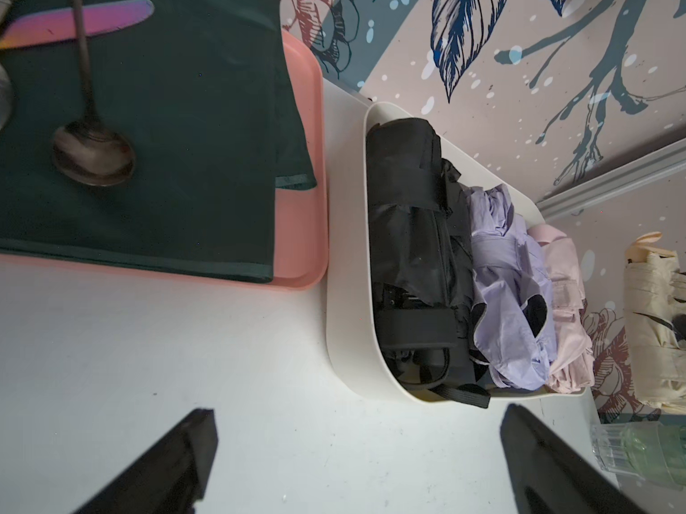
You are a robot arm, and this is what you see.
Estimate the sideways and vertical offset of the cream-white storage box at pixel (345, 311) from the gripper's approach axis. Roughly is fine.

left 1 centimeter, then down 5 centimeters

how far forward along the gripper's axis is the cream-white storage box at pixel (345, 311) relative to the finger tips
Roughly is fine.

about 12 centimeters

